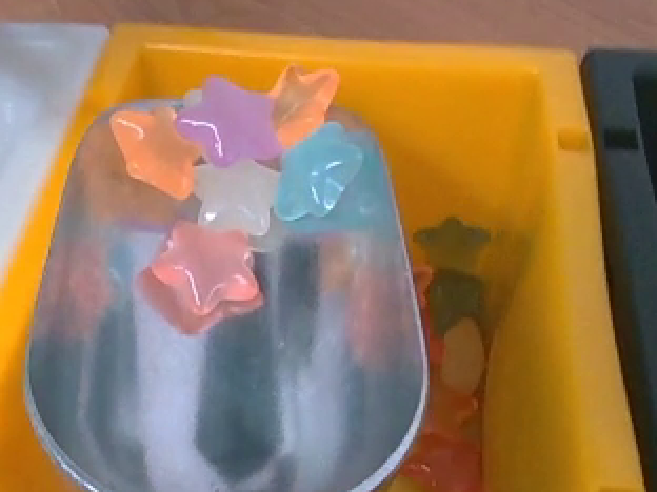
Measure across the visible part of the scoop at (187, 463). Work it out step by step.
Physical span ≈ 4.4 cm
Edges: (60, 465), (399, 462)
Span in the image = √((399 − 60)² + (465 − 462)²) = 339 px
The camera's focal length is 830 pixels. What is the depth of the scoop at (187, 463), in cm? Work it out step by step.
Distance from the camera = focal length × physical span / span in the image = 830 × 4.4 / 339 = 10.8 cm
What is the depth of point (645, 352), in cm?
14.7
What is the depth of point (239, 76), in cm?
21.4
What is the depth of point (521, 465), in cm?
17.5
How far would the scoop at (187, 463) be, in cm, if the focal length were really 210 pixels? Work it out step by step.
Distance from the camera = focal length × physical span / span in the image = 210 × 4.4 / 339 = 2.7 cm
